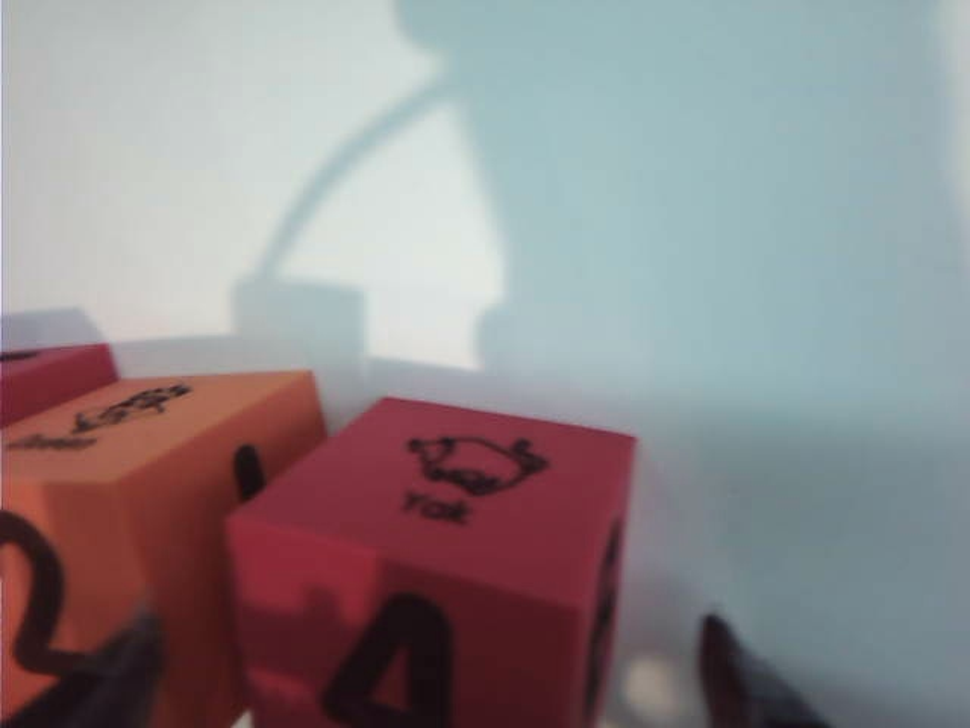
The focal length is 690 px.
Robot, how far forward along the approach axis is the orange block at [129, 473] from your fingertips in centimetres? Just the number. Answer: 1.6
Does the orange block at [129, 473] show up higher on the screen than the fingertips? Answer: yes
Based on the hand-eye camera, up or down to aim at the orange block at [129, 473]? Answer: up
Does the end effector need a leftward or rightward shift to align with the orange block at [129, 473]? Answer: left
